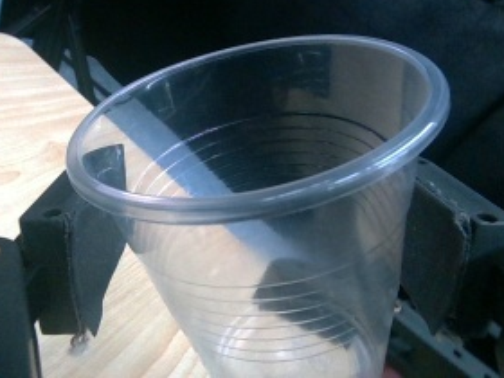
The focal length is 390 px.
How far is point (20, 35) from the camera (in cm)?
123.5
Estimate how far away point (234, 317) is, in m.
0.074
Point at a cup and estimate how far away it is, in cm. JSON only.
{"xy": [269, 137], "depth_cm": 13.2}
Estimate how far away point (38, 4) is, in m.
1.242
